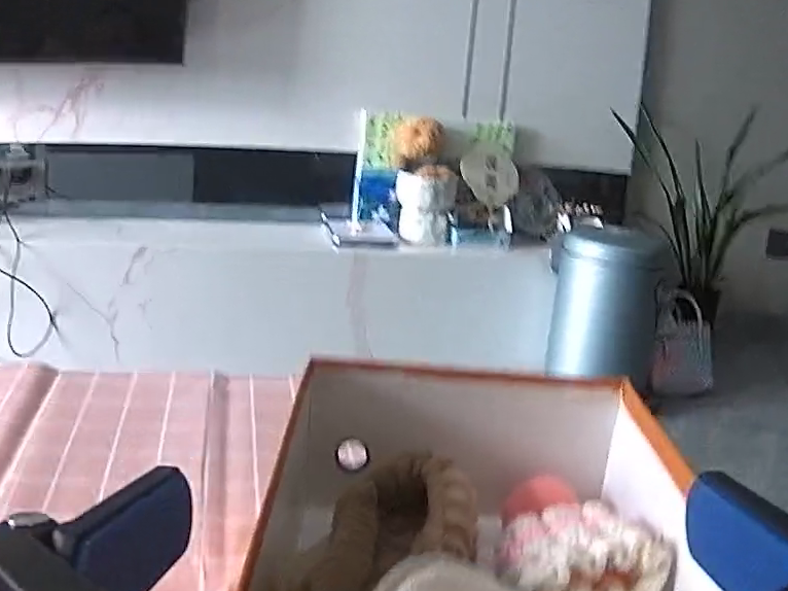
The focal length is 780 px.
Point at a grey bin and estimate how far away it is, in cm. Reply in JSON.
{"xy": [605, 317], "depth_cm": 163.4}
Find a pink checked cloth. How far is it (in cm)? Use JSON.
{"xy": [16, 438], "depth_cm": 54.9}
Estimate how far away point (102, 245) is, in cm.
154.4
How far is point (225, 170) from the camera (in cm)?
182.1
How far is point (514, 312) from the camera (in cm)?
182.5
